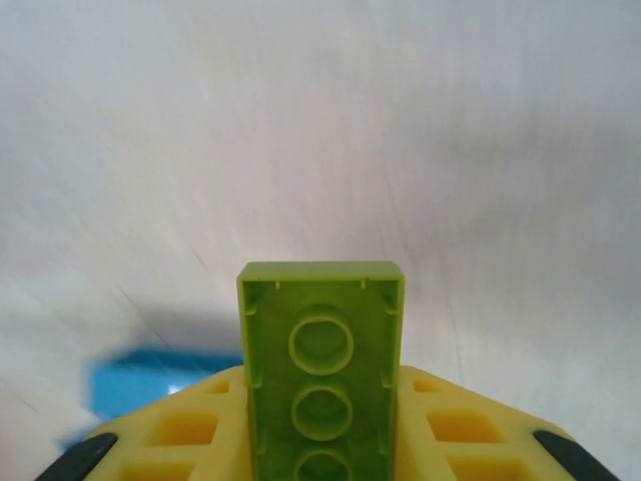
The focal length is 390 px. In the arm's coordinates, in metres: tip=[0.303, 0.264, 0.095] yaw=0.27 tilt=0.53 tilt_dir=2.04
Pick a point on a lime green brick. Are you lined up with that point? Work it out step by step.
Lime green brick: at (322, 321)
Where the gripper would land: (322, 390)
Error right in the image ≈ 0.002 m
Error up in the image ≈ 0.019 m
Image right, in the arm's axes = (cos(yaw), sin(yaw)) = (cos(0.27), sin(0.27)) = (0.964, 0.267)
Image up, in the arm's axes = (-sin(yaw), cos(yaw)) = (-0.267, 0.964)
Move = error right × image right + error up × image up = 0.002 × (0.964, 0.267) + 0.019 × (-0.267, 0.964) = (-0.003, 0.019) m
Goal = tip + move = (0.303, 0.264) + (-0.003, 0.019) = (0.300, 0.283) m
Distance to move = √((-0.003)² + 0.019²) = 0.019 m
Lined up (within 0.02 m)? 0.019 < 0.02, so yes
